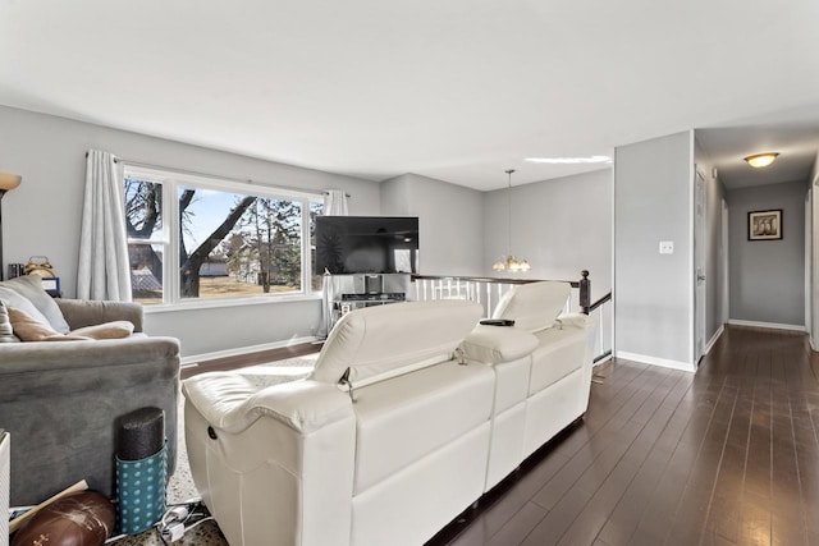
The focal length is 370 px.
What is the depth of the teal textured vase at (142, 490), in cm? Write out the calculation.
Opposite edges: (164, 446), (123, 534)
True size ≈ 39.2 cm
Size in the image = sqrt((164 - 123)^2 + (534 - 446)^2) = 97 px
Depth = focal length * true size / size in the image = 370 * 39.2 / 97 = 149.5 cm
